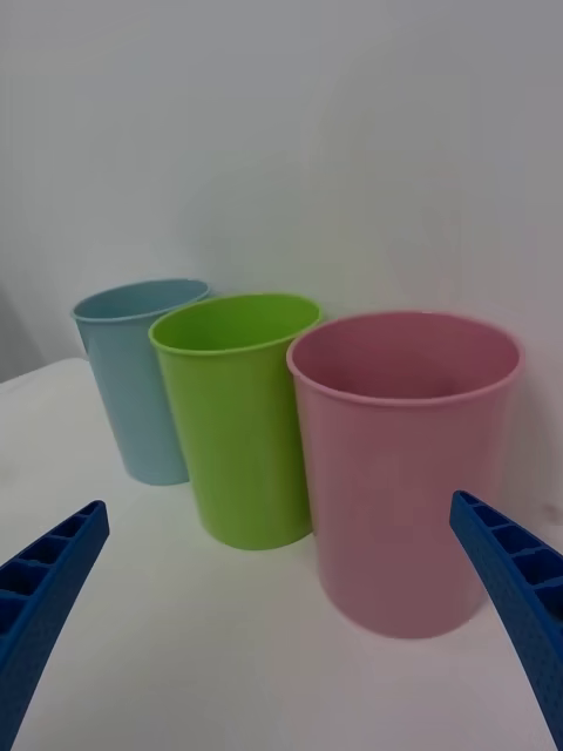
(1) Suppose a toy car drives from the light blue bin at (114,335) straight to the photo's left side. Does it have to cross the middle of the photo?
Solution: No
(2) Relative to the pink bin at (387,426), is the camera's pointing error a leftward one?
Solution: Yes
